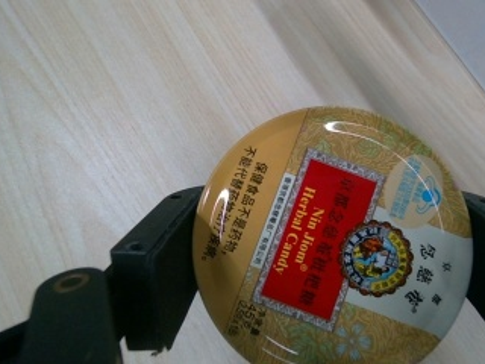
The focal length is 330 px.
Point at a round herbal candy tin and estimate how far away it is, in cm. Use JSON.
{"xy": [334, 251], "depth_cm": 7.1}
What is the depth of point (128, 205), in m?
0.133
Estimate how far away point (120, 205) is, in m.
0.133
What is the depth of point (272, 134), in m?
0.074
